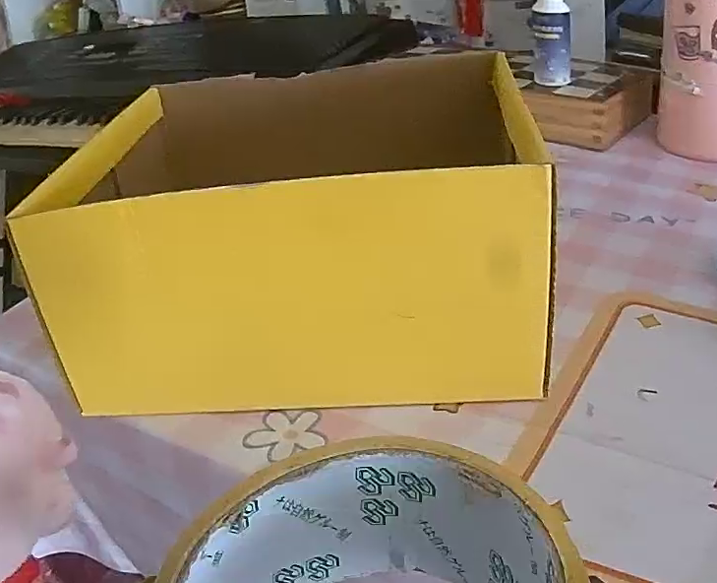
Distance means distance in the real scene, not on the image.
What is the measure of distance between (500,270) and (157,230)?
0.470ft

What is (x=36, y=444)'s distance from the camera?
18.4cm

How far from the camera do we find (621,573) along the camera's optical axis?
0.810 feet

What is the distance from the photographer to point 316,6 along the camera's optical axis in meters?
0.991

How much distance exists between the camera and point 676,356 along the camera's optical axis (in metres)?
0.355

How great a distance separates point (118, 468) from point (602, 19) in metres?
0.622

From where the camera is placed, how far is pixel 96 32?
1.181 metres

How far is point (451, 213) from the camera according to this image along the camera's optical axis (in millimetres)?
289

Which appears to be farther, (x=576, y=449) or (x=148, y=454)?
(x=148, y=454)

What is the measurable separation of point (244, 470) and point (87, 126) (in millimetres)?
649

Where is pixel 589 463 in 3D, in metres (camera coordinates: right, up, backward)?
(0.099, -0.072, -0.299)

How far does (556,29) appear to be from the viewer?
601 mm

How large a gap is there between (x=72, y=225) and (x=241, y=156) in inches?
8.39

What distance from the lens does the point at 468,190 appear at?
283 millimetres

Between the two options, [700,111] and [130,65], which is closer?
[700,111]

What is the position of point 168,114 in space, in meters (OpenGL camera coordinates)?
(-0.130, 0.125, -0.490)

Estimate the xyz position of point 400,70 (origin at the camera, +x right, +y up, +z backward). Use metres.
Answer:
(0.027, 0.144, -0.463)

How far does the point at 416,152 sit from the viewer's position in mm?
490

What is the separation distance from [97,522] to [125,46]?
0.788 m

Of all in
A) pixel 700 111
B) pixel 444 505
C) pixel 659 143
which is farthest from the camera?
pixel 659 143

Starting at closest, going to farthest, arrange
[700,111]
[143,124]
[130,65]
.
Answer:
1. [143,124]
2. [700,111]
3. [130,65]

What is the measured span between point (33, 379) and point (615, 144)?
1.664ft

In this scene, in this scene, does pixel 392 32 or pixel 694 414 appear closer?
pixel 694 414
